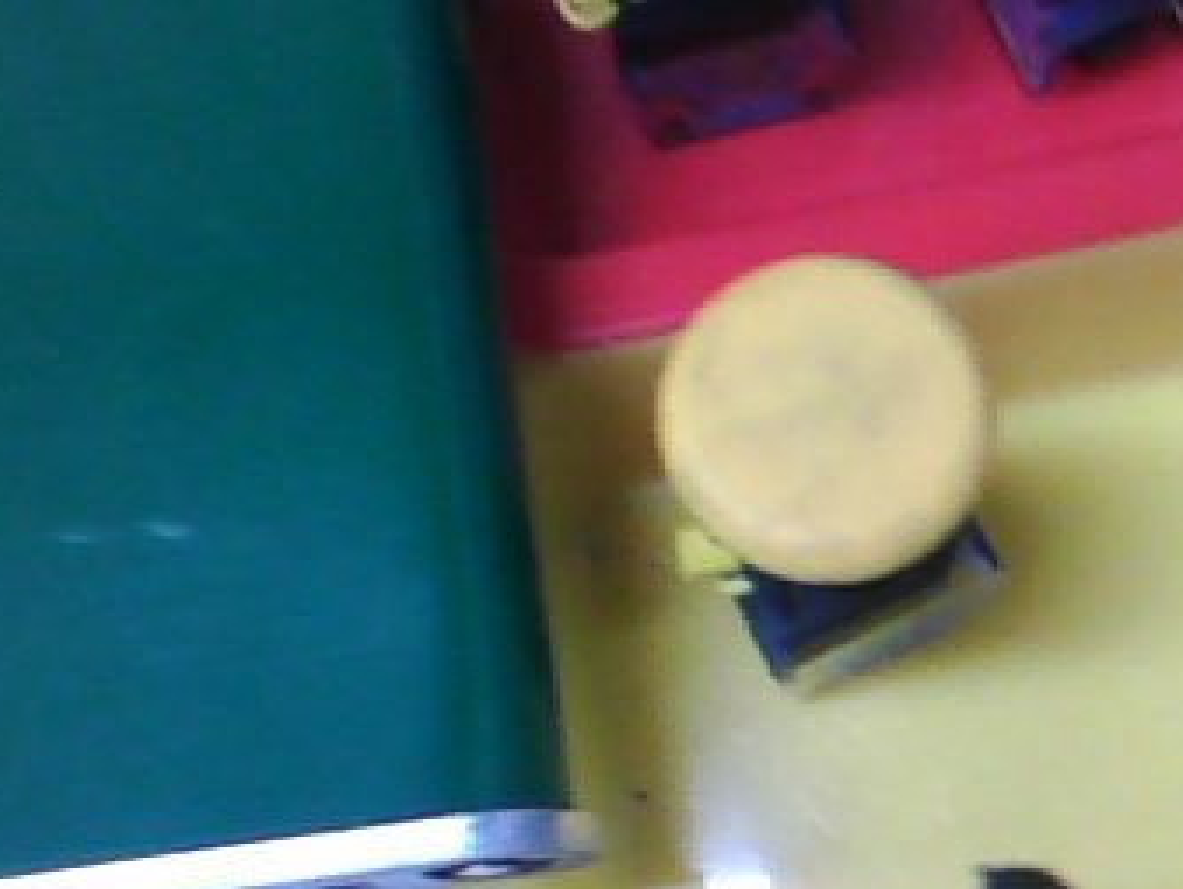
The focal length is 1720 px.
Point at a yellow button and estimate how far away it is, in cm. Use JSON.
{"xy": [824, 404], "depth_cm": 19.4}
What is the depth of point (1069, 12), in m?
0.26
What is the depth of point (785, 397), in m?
0.20
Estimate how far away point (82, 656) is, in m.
0.21
